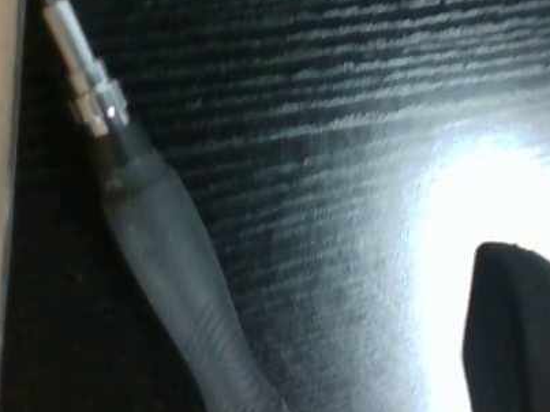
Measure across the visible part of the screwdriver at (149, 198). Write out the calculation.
Physical size ~ 2.1 cm
Edge pixels: (106, 220), (182, 182)
Apparent size = sqrt((182 - 106)**2 + (220 - 182)**2) = 85 px
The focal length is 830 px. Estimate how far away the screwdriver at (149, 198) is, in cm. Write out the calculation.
Distance = focal length * physical size / apparent size = 830 * 2.1 / 85 = 20.5 cm
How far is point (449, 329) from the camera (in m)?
0.250
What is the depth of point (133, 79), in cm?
21.6
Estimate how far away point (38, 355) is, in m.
0.215
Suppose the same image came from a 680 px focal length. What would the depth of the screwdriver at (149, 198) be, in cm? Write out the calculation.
Distance = focal length * physical size / apparent size = 680 * 2.1 / 85 = 16.8 cm
